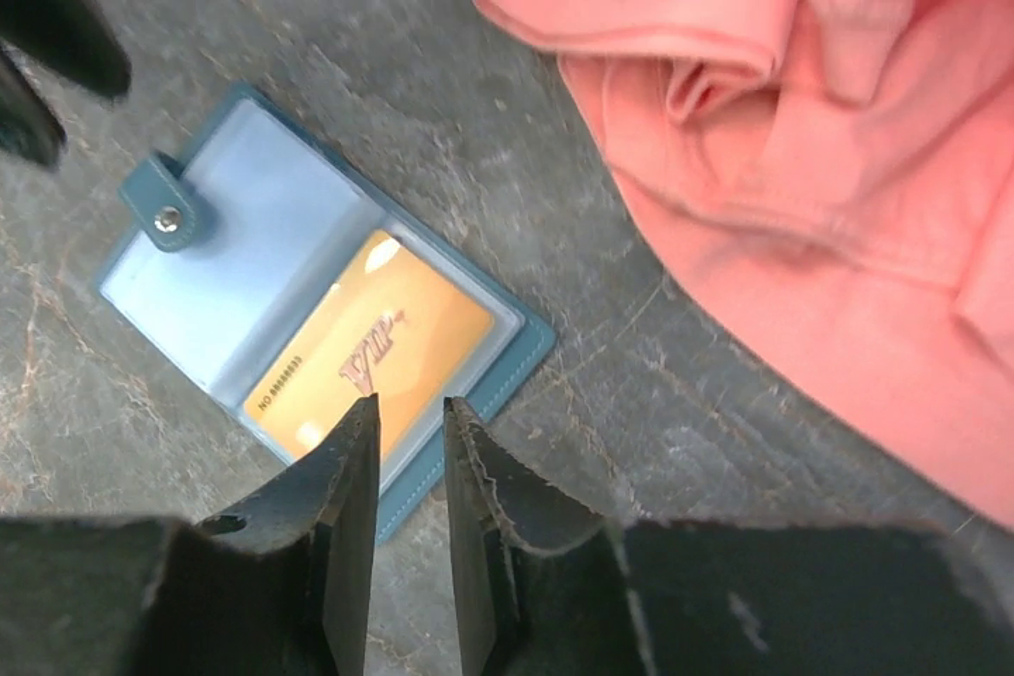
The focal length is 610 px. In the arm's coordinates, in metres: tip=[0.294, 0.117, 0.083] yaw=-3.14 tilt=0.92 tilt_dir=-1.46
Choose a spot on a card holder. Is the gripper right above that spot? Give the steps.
Card holder: at (302, 296)
Where the gripper would land: (442, 390)
Gap right in the image ≈ -0.051 m
Gap up in the image ≈ 0.034 m
Image right, in the arm's axes = (cos(yaw), sin(yaw)) = (cos(-3.14), sin(-3.14)) = (-1.000, -0.002)
Image up, in the arm's axes = (-sin(yaw), cos(yaw)) = (0.002, -1.000)
Move = gap right × image right + gap up × image up = -0.051 × (-1.000, -0.002) + 0.034 × (0.002, -1.000) = (0.051, -0.034) m
New position = tip + move = (0.294, 0.117) + (0.051, -0.034) = (0.345, 0.083) m
Length of the move = √(0.051² + (-0.034)²) = 0.061 m
Lined up (within 0.02 m)? 0.061 ≥ 0.02, so no
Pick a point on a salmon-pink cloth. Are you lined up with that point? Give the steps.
Salmon-pink cloth: at (803, 120)
Where the gripper would land: (442, 390)
Gap right in the image ≈ 0.109 m
Gap up in the image ≈ 0.081 m
Image right, in the arm's axes = (cos(yaw), sin(yaw)) = (cos(-3.14), sin(-3.14)) = (-1.000, -0.002)
Image up, in the arm's axes = (-sin(yaw), cos(yaw)) = (0.002, -1.000)
Move = gap right × image right + gap up × image up = 0.109 × (-1.000, -0.002) + 0.081 × (0.002, -1.000) = (-0.109, -0.081) m
New position = tip + move = (0.294, 0.117) + (-0.109, -0.081) = (0.185, 0.036) m
Length of the move = √((-0.109)² + (-0.081)²) = 0.136 m
Lined up (within 0.02 m)? 0.136 ≥ 0.02, so no
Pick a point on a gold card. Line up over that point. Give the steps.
Gold card: at (396, 327)
Where the gripper would land: (442, 390)
Gap right in the image ≈ -0.015 m
Gap up in the image ≈ 0.023 m
Image right, in the arm's axes = (cos(yaw), sin(yaw)) = (cos(-3.14), sin(-3.14)) = (-1.000, -0.002)
Image up, in the arm's axes = (-sin(yaw), cos(yaw)) = (0.002, -1.000)
Move = gap right × image right + gap up × image up = -0.015 × (-1.000, -0.002) + 0.023 × (0.002, -1.000) = (0.015, -0.023) m
New position = tip + move = (0.294, 0.117) + (0.015, -0.023) = (0.309, 0.094) m
Length of the move = √(0.015² + (-0.023)²) = 0.027 m
Lined up before moving (within 0.02 m)? 0.027 ≥ 0.02, so no
